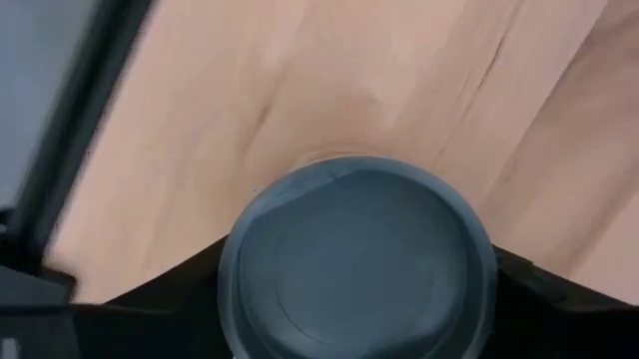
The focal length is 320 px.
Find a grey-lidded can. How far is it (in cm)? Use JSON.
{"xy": [355, 257], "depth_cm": 7.7}
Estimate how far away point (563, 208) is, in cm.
12.2
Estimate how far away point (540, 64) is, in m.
0.11
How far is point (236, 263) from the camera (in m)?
0.07
